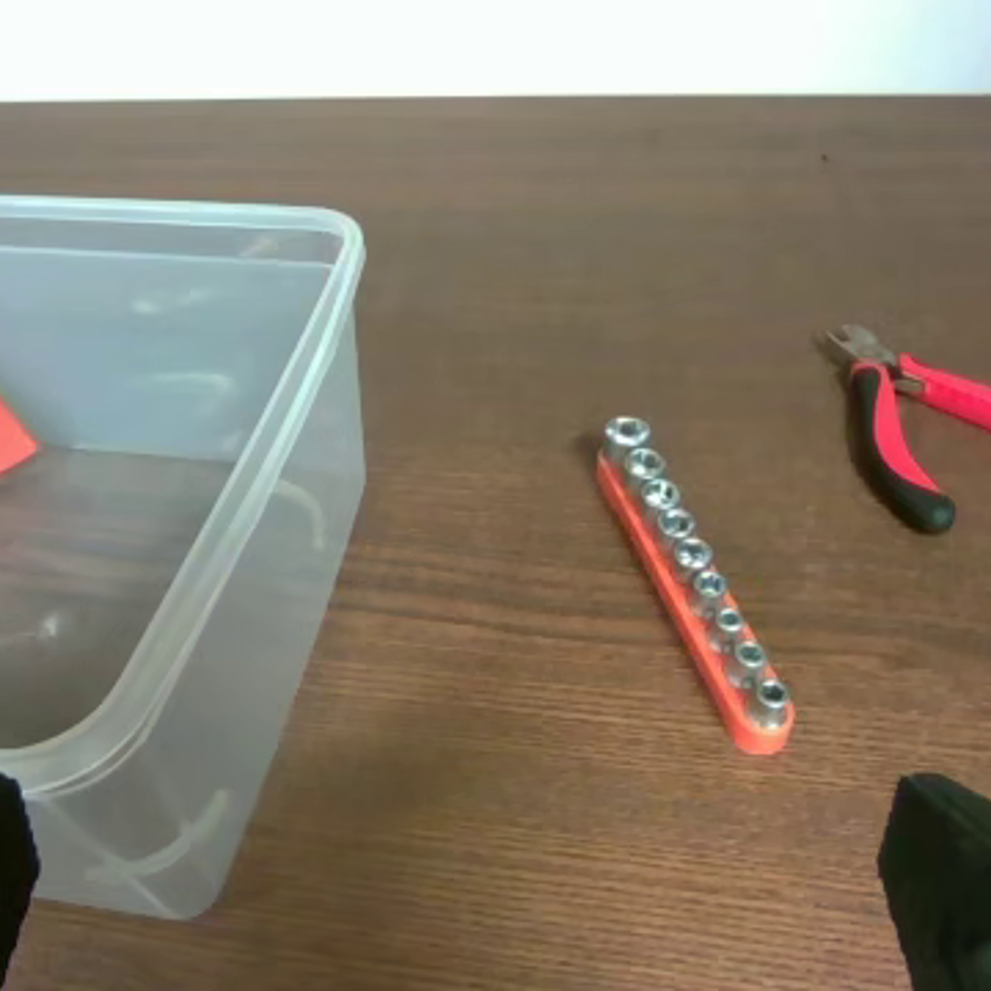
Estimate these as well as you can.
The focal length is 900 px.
Projected onto the approach axis, the distance from the fingertips to the orange socket rail at (763, 741) comes to 119 mm.
Projected onto the approach axis, the distance from the fingertips to the container at (48, 631) comes to 172 mm.
Relative to the jaws, the side-to-side position of the orange socket rail at (763, 741) is 84 mm to the right.
Compared with the jaws, the container at (48, 631) is off to the left.
